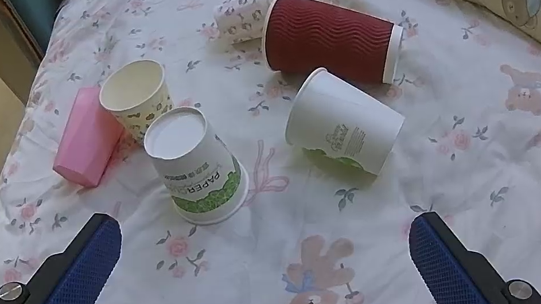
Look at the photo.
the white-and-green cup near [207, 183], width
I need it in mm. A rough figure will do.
56
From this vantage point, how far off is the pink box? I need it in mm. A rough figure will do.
329
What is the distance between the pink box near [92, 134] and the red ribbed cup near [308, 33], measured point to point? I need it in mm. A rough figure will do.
237
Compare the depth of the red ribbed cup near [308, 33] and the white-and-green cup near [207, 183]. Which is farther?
red ribbed cup
